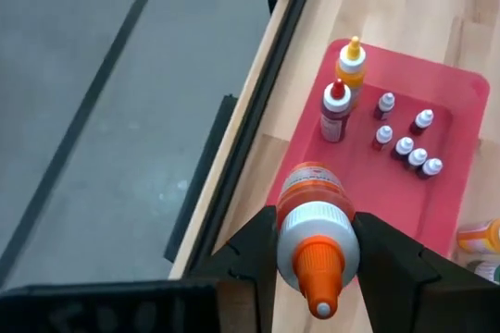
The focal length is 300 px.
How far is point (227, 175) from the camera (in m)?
0.38
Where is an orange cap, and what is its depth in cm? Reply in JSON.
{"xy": [318, 258], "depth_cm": 8.4}
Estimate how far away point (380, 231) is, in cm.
8.5
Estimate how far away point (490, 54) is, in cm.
40.6
